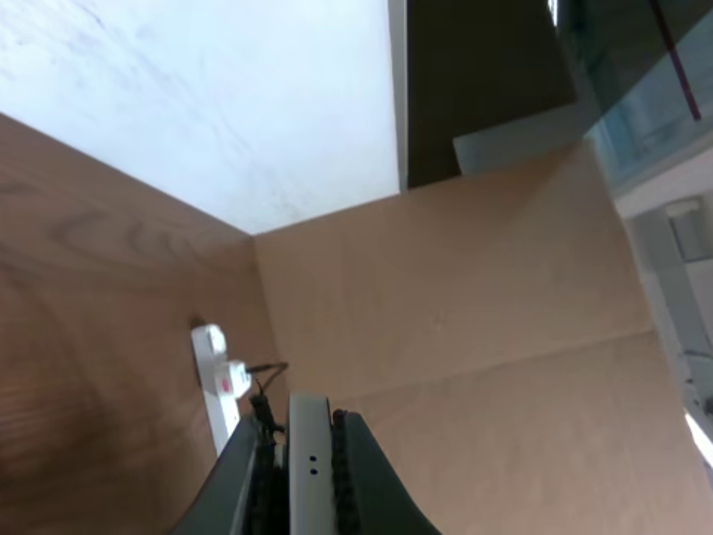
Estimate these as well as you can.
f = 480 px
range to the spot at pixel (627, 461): 99 centimetres
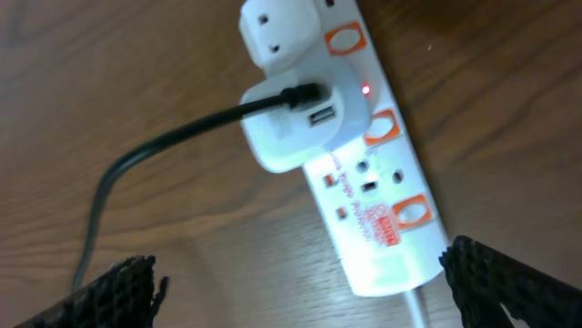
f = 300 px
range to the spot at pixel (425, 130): 18 centimetres
